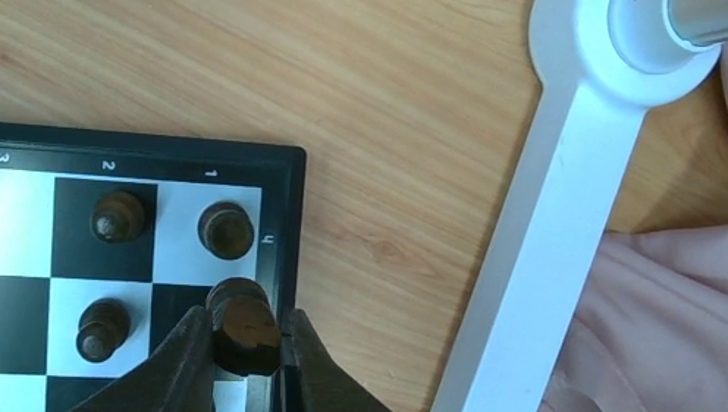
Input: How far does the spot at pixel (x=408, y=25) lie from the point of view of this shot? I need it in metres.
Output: 0.227 metres
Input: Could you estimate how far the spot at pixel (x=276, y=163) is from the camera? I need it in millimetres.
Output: 202 millimetres
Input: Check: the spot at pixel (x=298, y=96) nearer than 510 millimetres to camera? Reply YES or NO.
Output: YES
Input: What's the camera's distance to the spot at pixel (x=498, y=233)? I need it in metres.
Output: 0.235 metres
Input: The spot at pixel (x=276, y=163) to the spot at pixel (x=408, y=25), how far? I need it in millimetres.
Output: 70 millimetres
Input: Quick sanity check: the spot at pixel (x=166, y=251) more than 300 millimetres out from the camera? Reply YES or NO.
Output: NO
